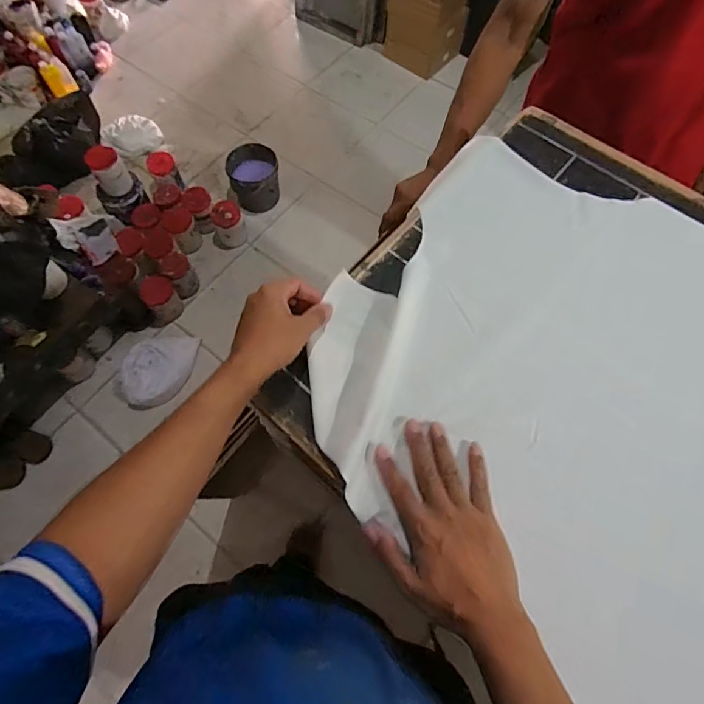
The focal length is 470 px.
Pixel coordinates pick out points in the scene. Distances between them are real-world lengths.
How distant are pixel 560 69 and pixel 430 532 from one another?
85.1 centimetres

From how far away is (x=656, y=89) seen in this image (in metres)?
0.79

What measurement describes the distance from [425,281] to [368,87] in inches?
76.63

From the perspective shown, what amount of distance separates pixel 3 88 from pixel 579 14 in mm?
2383

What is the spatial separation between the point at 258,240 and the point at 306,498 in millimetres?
942

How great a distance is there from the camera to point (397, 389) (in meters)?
0.53

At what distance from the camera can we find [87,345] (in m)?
1.46

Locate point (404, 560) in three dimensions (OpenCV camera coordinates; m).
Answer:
(0.047, 0.186, 0.450)

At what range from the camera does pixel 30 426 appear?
1.45 metres

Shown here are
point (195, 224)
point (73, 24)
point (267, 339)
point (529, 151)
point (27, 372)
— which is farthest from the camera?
point (73, 24)

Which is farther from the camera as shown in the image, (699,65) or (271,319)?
(699,65)

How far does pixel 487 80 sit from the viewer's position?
0.78 m

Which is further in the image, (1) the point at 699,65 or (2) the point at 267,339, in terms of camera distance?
(1) the point at 699,65

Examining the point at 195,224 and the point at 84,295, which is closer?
the point at 84,295

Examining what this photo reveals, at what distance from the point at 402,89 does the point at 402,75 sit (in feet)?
0.44

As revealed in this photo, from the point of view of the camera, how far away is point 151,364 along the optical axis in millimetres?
1515

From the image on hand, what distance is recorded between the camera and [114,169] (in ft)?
5.03

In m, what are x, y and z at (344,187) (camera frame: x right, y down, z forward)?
(-0.035, -0.688, 1.917)

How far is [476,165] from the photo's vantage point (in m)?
0.64

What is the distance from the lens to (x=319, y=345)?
0.54 m

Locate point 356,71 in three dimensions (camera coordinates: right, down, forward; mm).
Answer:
(19, -1391, 2231)

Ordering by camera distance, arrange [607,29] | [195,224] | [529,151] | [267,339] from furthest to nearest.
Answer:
[195,224] → [607,29] → [529,151] → [267,339]

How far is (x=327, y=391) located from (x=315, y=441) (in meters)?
0.05
